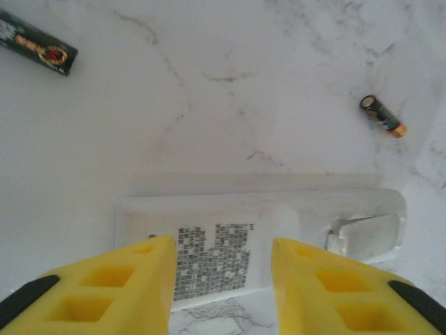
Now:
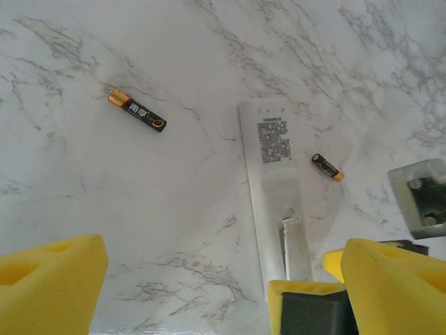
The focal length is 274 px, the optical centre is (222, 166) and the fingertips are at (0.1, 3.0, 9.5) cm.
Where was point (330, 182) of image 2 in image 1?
[384, 138]
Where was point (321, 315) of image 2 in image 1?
out of view
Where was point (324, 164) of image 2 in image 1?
[380, 113]
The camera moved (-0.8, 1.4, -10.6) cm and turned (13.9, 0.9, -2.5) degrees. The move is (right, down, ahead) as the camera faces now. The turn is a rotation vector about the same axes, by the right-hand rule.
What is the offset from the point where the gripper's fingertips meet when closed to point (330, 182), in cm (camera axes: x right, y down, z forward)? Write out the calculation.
In image 1: (384, 138)
Lens distortion: small
Corrected for the turn = (384, 138) rotated by (-13.9, -0.9, 2.5) degrees = (379, 212)
Parallax in x = 379 − 330 = 49 px
Pixels from centre = 379 − 222 = 157 px
Depth = (focal length × move right − pixels from centre × move ahead) ÷ parallax = (274 × (-0.8) − 157 × (-10.6)) ÷ 49 = (-219.2 − (-1664.2)) ÷ 49 = 1445 ÷ 49 = 29.5 cm
Right of the camera = (x − centre x) × depth ÷ focal length = (330 − 222) × 29.5 ÷ 274 = 11.6 cm
Down from the camera = (y − centre y) × depth ÷ focal length = (182 − 166) × 29.5 ÷ 274 = 1.7 cm
Offset = (right, down, depth) − fingertips = (11.6, 1.7, 29.5) − (0.1, 3.0, 9.5) = (11.5, -1.3, 20.0) cm
If I closed now, would that point be between the fingertips? no
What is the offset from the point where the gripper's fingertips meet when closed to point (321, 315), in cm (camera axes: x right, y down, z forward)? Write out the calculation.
In image 1: out of view, so can't triangulate
Estimated depth ≈ 13.5 cm
Right of the camera = (x − centre x) × depth ÷ focal length = (321 − 222) × 13.5 ÷ 274 = 4.9 cm
Down from the camera = (y − centre y) × depth ÷ focal length = (315 − 166) × 13.5 ÷ 274 = 7.3 cm
Offset = (right, down, depth) − fingertips = (4.9, 7.3, 13.5) − (0.1, 3.0, 9.5) = (4.8, 4.3, 4.0) cm
If I closed now, would that point be between the fingertips? no
